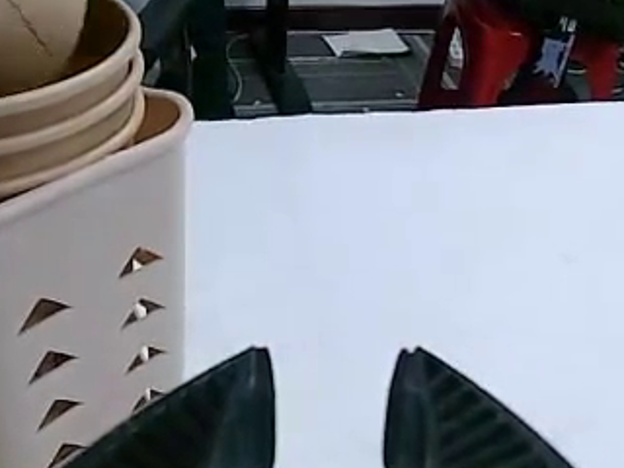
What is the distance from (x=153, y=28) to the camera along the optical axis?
2.671 feet

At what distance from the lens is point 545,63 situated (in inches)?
52.64

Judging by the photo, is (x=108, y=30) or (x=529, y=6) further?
(x=529, y=6)

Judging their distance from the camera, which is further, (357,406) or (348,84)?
(348,84)

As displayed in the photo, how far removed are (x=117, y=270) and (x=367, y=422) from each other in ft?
0.53

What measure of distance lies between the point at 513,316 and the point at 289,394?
0.352 feet

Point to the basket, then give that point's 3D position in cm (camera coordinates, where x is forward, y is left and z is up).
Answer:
(28, 324), at (19.2, 6.1, -2.0)

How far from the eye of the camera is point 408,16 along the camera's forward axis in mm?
1995

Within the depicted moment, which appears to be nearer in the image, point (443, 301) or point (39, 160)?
point (39, 160)

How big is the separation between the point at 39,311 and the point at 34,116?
4.5 cm

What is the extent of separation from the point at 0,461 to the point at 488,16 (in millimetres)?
1243

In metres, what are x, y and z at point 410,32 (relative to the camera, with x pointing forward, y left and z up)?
(2.006, -0.222, 0.455)

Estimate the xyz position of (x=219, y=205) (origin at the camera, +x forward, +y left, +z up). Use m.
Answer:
(0.437, 0.046, 0.014)

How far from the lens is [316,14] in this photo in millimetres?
1965

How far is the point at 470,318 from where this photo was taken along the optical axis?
382mm

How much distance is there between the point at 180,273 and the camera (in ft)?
0.73

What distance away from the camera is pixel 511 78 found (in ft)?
4.46

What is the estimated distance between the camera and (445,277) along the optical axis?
15.84 inches
